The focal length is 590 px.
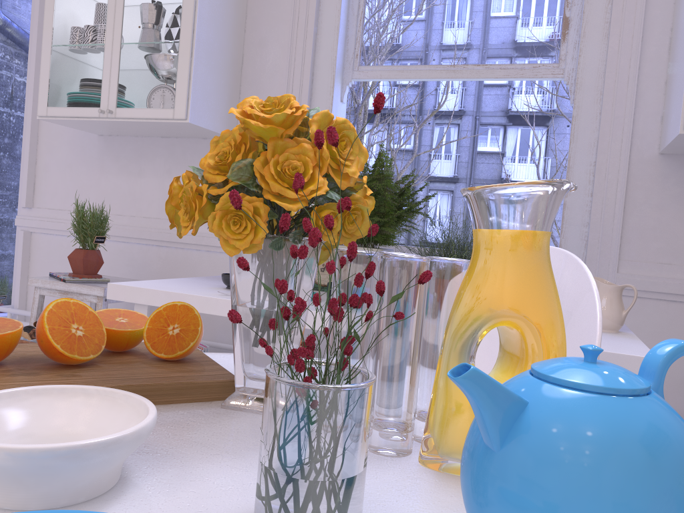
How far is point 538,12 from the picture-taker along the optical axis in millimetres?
2489

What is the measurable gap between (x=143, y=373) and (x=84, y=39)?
94.8 inches

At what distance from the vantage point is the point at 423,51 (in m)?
2.66

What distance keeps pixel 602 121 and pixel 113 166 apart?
7.59 feet

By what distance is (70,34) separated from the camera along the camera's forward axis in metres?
2.64

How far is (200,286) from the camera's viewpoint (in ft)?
6.34

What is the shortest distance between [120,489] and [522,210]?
386 millimetres

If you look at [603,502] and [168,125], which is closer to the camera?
[603,502]

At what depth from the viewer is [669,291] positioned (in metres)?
2.18

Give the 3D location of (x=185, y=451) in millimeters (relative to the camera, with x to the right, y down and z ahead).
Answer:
(-136, 170, 515)

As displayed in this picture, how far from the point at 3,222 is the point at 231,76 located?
233cm

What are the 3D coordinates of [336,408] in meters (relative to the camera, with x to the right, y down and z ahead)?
(0.00, 0.09, 0.37)

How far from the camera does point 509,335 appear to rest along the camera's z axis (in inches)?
21.4

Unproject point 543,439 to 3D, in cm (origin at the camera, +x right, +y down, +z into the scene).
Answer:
(11, 10, 31)

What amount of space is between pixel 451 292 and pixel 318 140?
257 millimetres

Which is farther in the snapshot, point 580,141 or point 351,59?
point 351,59

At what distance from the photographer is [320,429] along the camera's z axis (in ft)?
1.20

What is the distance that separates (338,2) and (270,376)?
260 cm

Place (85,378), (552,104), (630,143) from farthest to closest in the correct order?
(552,104) > (630,143) > (85,378)

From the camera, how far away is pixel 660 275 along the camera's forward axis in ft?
7.21

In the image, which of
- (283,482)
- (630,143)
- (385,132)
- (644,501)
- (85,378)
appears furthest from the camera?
(385,132)

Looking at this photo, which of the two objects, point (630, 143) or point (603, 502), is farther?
point (630, 143)

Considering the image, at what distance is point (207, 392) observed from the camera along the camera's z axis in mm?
663
